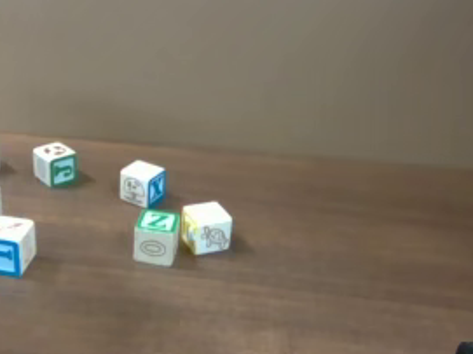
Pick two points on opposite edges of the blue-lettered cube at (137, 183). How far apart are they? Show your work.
Real size ≈ 4.1 cm
Edges: (119, 183), (164, 183)
Apparent size = 164 - 119 = 45 px
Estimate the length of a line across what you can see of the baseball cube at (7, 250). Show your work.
Real size ≈ 4.2 cm
Edges: (7, 217), (7, 274)
Apparent size = 274 - 217 = 57 px
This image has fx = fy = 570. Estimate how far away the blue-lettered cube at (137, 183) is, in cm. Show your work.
Distance from the camera = focal length × real size / apparent size = 570 × 4.1 / 45 = 51.9 cm
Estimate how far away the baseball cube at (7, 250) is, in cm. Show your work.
Distance from the camera = focal length × real size / apparent size = 570 × 4.2 / 57 = 42.0 cm
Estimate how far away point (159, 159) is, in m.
0.61
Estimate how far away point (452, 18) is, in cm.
56.8
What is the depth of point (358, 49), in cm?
58.7
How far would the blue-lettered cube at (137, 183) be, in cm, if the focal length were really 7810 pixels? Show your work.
Distance from the camera = focal length × real size / apparent size = 7810 × 4.1 / 45 = 711.6 cm
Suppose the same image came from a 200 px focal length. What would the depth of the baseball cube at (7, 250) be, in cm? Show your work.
Distance from the camera = focal length × real size / apparent size = 200 × 4.2 / 57 = 14.7 cm
